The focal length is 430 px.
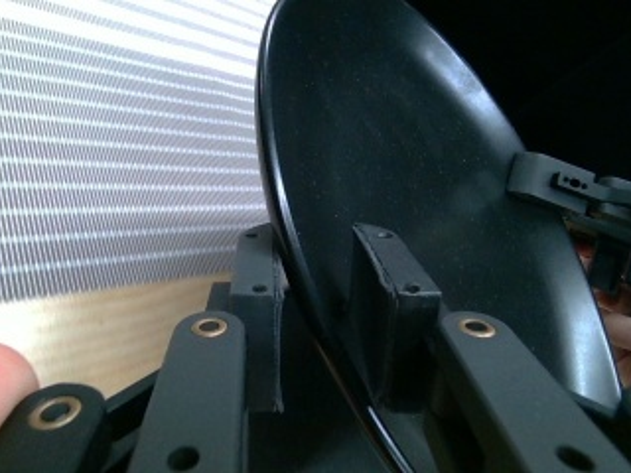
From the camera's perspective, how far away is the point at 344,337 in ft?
0.313

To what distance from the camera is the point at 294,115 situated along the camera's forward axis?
0.153 meters

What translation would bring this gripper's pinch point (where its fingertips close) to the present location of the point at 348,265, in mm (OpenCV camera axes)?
(10, 1, 23)

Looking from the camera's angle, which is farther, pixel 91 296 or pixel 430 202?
pixel 430 202

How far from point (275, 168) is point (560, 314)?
0.585 feet

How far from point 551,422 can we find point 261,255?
0.056 metres

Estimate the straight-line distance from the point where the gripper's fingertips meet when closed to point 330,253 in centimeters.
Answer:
1.9

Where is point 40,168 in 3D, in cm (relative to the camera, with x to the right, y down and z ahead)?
(-12.2, -3.0, 17.9)

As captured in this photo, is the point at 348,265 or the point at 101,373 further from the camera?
the point at 101,373

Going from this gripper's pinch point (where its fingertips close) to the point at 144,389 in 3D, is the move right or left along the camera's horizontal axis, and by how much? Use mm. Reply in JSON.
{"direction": "left", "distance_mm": 26}

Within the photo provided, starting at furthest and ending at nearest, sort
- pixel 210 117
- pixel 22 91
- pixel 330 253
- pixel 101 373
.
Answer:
pixel 210 117 → pixel 22 91 → pixel 101 373 → pixel 330 253

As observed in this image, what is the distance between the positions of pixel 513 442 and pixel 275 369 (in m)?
0.040

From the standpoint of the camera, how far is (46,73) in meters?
0.203

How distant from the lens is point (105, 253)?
0.598ft

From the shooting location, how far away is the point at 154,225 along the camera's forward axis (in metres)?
0.206

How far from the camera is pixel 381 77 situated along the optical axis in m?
0.201

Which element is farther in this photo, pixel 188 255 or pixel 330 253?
pixel 188 255

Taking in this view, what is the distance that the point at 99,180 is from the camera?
0.196m

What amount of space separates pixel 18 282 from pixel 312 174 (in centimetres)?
11.9

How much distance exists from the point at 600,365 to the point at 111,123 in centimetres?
26.4

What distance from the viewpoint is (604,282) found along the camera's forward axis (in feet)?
0.824

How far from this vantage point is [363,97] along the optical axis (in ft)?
0.625

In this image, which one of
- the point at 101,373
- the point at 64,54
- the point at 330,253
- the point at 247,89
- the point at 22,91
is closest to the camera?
the point at 330,253

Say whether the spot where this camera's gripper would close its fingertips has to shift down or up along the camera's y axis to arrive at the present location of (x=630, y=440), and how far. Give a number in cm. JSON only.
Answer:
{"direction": "down", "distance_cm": 1.9}

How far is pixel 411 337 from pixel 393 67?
164mm

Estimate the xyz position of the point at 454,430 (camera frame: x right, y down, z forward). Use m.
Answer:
(0.022, 0.031, 0.071)

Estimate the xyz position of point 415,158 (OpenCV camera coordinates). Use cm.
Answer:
(4.5, -3.6, 20.0)
